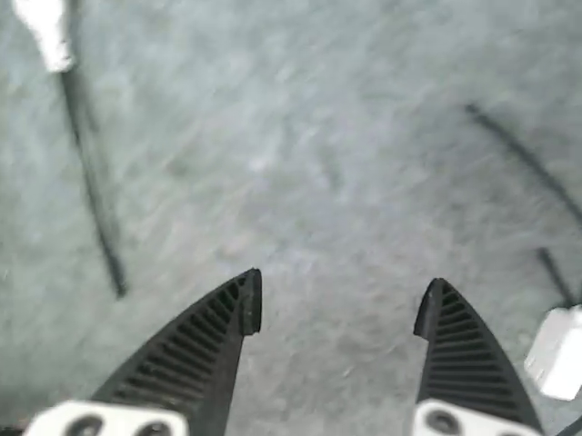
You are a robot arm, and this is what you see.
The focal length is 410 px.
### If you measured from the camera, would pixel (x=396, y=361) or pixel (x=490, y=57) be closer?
pixel (x=490, y=57)

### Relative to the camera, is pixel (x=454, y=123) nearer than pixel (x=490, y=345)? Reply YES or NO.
NO

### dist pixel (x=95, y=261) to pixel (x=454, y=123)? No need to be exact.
about 21 centimeters

